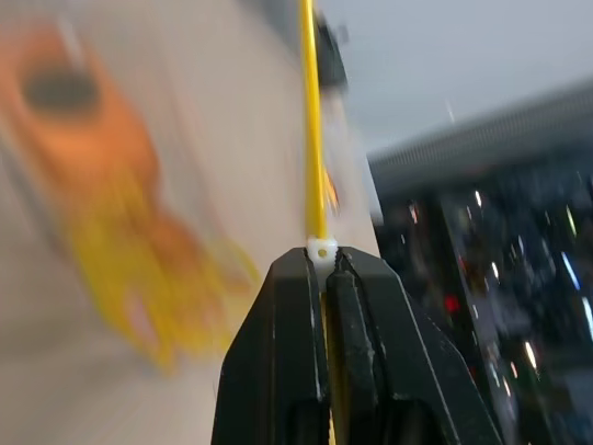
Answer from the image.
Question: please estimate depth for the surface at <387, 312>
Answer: The camera is 0.069 metres from the surface at <387, 312>.

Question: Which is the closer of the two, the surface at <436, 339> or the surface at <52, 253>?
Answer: The surface at <436, 339> is closer to the camera.

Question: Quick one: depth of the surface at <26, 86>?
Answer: I'd estimate 0.169 metres.

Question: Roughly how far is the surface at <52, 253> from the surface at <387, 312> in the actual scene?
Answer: About 0.142 metres apart.

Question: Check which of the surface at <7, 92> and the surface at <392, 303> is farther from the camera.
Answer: My answer is the surface at <7, 92>.

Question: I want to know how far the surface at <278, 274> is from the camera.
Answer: Its depth is about 0.079 metres.

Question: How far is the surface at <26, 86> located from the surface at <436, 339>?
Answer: I get 0.182 metres.

